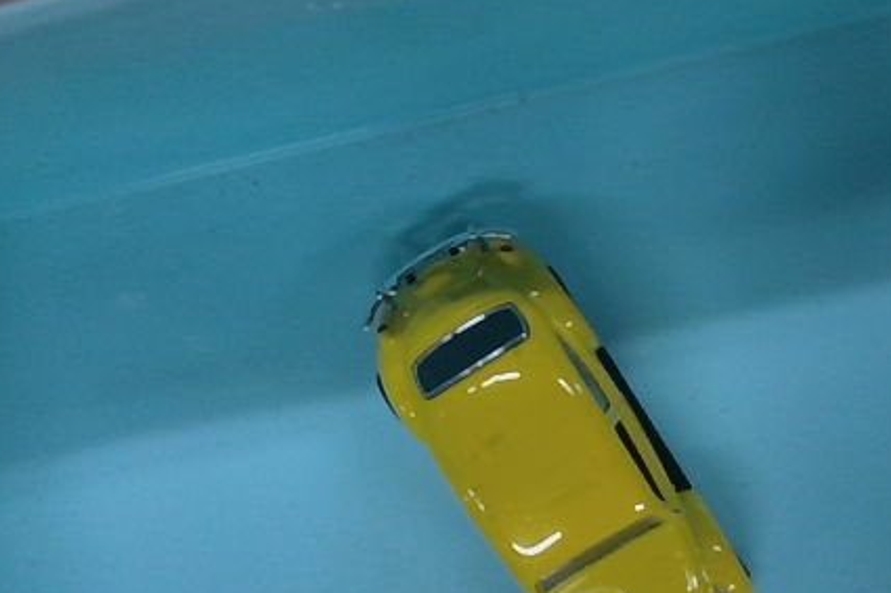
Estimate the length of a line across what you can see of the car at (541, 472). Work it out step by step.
True span ≈ 4.5 cm
Edge pixels: (472, 517), (642, 409)
Apparent span = √((642 - 472)² + (517 - 409)²) = 201 px
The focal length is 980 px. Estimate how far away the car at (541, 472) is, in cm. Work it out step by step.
Depth = focal length · true span / apparent span = 980 · 4.5 / 201 = 21.9 cm
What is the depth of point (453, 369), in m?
0.202
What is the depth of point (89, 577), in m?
0.248
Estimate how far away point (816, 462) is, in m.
0.227
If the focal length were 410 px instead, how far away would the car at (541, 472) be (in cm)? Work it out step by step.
Depth = focal length · true span / apparent span = 410 · 4.5 / 201 = 9.2 cm
